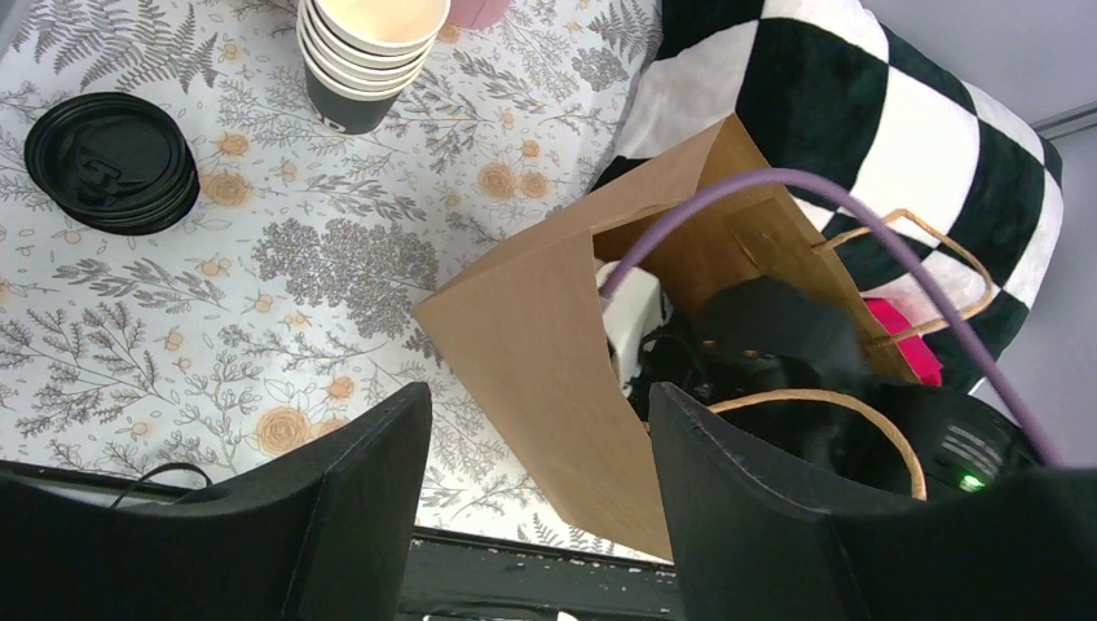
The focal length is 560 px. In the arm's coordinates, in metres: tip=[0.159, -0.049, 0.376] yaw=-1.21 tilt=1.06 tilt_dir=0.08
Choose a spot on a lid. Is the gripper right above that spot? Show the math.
Lid: at (108, 158)
Where the gripper would land: (356, 383)
Gap right in the picture ≈ -0.178 m
Gap up in the picture ≈ 0.156 m
Picture right, in the arm's axes = (cos(yaw), sin(yaw)) = (cos(-1.21), sin(-1.21)) = (0.353, -0.936)
Picture up, in the arm's axes = (-sin(yaw), cos(yaw)) = (0.936, 0.353)
Move = gap right × picture right + gap up × picture up = -0.178 × (0.353, -0.936) + 0.156 × (0.936, 0.353) = (0.083, 0.222) m
Goal = tip + move = (0.159, -0.049) + (0.083, 0.222) = (0.242, 0.173) m
Distance to move = √(0.083² + 0.222²) = 0.237 m
Lined up (within 0.02 m)? 0.237 ≥ 0.02, so no
